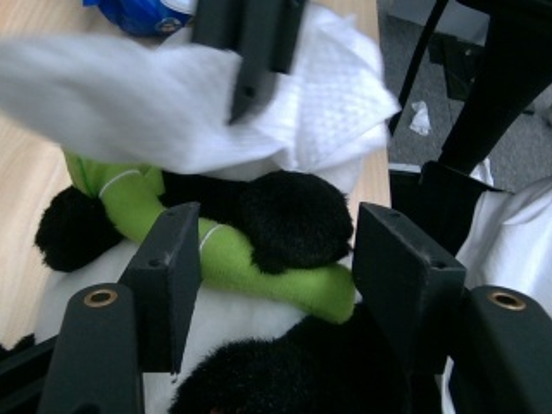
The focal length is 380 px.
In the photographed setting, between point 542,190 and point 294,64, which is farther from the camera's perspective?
point 542,190

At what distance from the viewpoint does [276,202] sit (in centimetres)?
11.0

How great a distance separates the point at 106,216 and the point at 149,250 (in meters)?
0.06

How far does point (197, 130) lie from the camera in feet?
0.30

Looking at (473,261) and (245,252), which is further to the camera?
(473,261)

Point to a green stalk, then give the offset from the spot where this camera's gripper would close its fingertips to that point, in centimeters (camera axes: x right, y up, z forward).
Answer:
(244, 273), offset (-0.9, -1.1, -0.9)

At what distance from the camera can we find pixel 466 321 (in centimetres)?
6.9

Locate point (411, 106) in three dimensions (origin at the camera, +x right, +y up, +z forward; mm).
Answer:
(426, 320, 1224)

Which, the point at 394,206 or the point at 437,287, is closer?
the point at 437,287

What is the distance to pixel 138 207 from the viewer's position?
11.5 cm

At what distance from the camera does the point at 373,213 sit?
3.68 inches

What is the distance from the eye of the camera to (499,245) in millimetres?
334

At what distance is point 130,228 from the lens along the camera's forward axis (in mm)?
106

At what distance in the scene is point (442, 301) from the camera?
0.07 meters

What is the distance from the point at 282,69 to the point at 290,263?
56 millimetres

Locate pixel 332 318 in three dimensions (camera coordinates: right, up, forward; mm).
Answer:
(15, -31, 106)

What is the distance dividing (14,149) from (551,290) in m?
0.41

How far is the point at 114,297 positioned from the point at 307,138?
8.2 centimetres
